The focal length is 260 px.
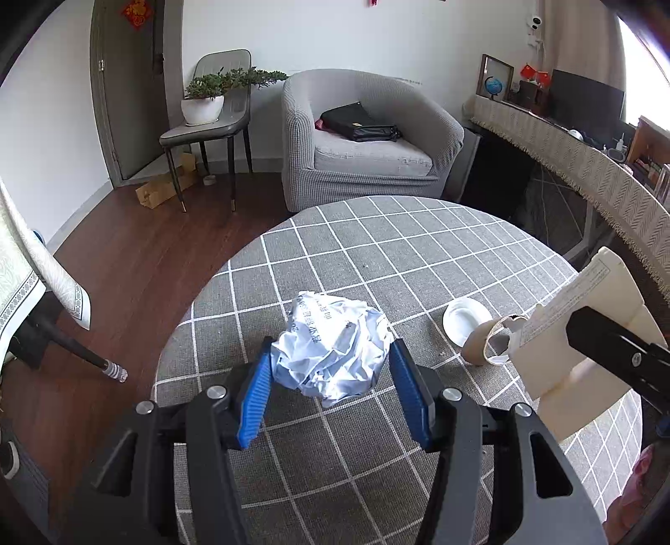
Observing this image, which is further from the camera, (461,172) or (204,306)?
(461,172)

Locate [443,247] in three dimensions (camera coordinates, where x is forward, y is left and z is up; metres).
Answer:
(0.238, -0.109, 0.030)

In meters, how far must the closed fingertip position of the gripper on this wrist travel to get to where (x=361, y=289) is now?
0.069

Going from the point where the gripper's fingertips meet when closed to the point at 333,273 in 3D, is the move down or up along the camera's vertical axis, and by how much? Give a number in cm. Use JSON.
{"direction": "up", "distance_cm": 3.8}

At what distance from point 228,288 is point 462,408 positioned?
16.9 cm

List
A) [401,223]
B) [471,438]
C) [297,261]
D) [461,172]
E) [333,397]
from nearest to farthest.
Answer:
[471,438], [333,397], [297,261], [401,223], [461,172]

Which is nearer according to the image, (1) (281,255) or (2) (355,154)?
(1) (281,255)

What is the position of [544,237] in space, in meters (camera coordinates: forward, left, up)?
(1.114, -1.235, 0.237)

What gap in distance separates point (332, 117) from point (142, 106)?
1901mm

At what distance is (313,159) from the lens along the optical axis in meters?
0.840

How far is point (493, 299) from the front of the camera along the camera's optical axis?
19.4 centimetres

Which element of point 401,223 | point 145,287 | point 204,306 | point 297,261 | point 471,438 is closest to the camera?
point 471,438

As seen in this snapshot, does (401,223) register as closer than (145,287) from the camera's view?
Yes

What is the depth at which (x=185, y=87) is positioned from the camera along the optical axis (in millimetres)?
1033

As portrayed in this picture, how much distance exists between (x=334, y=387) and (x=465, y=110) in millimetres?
1693

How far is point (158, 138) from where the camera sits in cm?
179.9

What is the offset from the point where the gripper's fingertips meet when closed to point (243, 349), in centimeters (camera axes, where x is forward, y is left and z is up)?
(1.9, 5.5, -1.0)

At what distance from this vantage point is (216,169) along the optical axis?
4.763 feet

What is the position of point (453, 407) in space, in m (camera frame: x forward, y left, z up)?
(0.066, -0.038, -0.040)

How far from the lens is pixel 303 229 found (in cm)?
23.7

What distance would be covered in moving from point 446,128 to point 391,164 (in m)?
0.285

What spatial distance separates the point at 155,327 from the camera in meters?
0.704

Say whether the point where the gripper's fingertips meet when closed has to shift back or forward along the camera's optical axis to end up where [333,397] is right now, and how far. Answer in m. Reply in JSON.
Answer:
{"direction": "back", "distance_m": 0.028}

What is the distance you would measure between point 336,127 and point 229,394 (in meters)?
1.177

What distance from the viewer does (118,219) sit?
1.140 meters

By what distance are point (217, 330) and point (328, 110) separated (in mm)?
1275

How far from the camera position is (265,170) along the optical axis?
147.7cm
